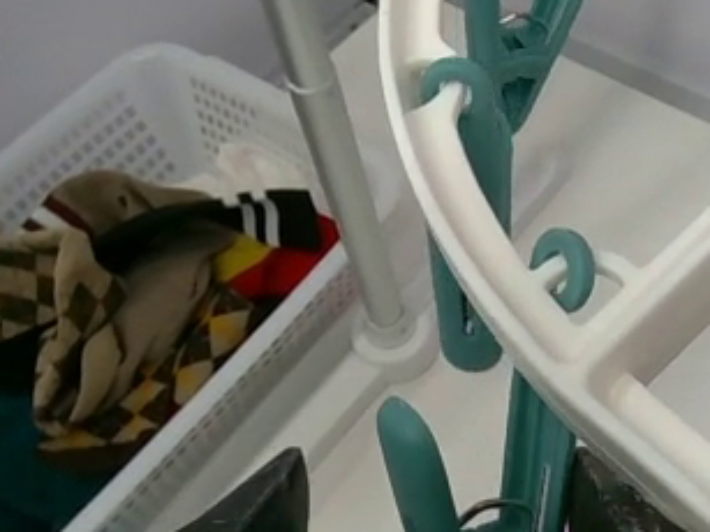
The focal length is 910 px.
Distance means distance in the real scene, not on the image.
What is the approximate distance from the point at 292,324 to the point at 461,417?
13.1 cm

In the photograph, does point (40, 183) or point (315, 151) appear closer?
point (315, 151)

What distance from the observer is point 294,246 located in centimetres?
61.8

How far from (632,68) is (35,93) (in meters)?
0.468

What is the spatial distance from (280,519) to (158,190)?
546mm

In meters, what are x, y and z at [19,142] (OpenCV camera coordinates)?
(-0.230, -0.084, 0.664)

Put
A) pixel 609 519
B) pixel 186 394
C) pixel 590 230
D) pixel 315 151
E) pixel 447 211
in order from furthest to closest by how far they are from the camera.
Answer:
1. pixel 590 230
2. pixel 186 394
3. pixel 315 151
4. pixel 447 211
5. pixel 609 519

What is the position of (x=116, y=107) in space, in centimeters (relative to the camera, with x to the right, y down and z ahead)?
(-17.2, -11.4, 69.8)

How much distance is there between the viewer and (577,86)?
73.5 cm

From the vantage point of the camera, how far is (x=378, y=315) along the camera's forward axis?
580mm

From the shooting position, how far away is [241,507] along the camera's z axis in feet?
0.377

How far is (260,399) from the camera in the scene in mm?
591

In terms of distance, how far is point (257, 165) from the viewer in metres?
0.673

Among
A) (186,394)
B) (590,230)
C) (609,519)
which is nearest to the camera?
(609,519)

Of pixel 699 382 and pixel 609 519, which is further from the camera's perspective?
pixel 699 382

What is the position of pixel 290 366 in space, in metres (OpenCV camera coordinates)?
(-0.041, 0.067, 0.599)

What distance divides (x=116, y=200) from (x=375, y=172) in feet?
0.638

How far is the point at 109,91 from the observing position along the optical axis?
692 millimetres

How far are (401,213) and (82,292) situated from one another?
24.7cm

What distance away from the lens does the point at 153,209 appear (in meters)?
0.655

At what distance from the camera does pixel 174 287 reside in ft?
1.943

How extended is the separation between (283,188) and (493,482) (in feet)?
0.748

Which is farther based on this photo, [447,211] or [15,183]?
[15,183]
